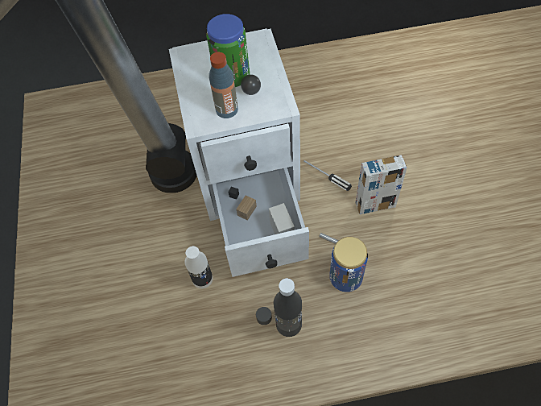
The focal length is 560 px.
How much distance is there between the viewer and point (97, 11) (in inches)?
40.10

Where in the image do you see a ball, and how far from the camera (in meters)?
[250, 84], 1.160 meters

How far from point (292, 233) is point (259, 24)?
171.9cm

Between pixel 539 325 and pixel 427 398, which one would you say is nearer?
pixel 539 325

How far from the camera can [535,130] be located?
5.035 ft

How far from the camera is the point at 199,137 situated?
45.13 inches

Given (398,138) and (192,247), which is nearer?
(192,247)

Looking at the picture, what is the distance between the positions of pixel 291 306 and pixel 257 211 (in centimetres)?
35.1

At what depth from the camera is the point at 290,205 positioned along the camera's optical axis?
4.554 feet

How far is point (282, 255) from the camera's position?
1.298 metres

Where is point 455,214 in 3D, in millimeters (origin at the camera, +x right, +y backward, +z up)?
(467, -1412, -29)

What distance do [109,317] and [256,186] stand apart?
485 mm

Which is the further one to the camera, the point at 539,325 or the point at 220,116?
the point at 539,325

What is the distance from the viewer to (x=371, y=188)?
1.322 m

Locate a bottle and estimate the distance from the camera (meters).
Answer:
[198,267], 1.250 meters

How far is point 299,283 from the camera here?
1.338m

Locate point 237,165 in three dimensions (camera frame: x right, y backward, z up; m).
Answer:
(-0.074, -1.239, 0.083)

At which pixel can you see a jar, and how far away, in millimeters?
(229,43), 1100 millimeters

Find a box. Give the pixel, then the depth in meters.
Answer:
[280, 219], 1.320 meters

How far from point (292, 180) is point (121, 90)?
0.458 metres

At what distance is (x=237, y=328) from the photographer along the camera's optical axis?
1288 millimetres
